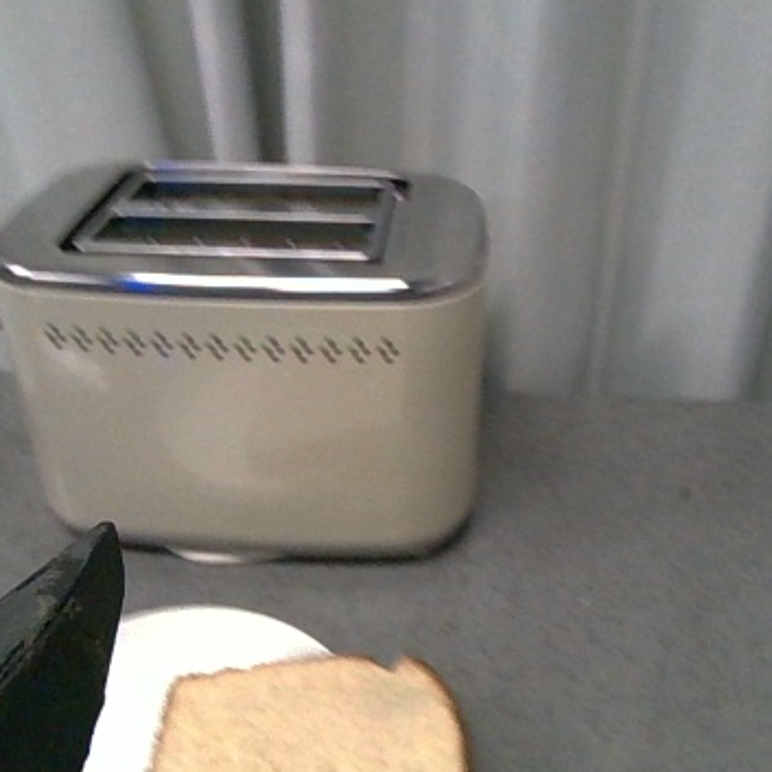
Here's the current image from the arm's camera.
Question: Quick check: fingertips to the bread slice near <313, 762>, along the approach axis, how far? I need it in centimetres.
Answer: 15 centimetres

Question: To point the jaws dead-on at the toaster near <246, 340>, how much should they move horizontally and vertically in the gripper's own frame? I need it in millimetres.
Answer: 77 millimetres to the left; 131 millimetres down

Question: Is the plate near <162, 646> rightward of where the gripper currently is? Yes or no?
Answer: No

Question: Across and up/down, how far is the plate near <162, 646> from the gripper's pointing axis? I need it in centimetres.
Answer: 12 centimetres to the left; 27 centimetres down

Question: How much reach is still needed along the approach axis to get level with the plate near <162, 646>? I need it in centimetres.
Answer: 23 centimetres

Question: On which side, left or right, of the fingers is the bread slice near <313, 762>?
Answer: Left

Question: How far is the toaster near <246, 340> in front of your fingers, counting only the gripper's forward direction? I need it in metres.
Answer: 0.28 metres

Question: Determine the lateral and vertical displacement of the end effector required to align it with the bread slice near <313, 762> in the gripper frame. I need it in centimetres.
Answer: 4 centimetres to the left; 26 centimetres down

